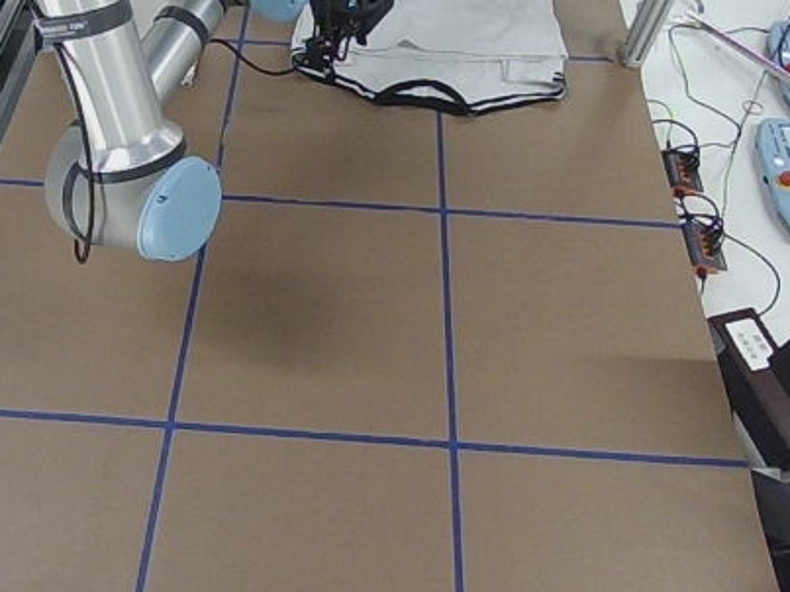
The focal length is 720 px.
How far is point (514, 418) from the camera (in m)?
1.028
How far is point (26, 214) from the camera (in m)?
1.228
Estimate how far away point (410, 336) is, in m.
1.098
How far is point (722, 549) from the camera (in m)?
0.928
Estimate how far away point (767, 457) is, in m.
1.089
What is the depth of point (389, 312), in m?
1.124
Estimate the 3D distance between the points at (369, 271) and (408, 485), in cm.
33.7
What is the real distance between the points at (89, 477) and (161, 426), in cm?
11.4
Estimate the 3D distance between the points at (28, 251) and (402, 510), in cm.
71.1
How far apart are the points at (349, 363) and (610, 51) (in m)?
0.863
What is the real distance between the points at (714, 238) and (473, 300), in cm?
48.4
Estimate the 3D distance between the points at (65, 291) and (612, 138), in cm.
99.9
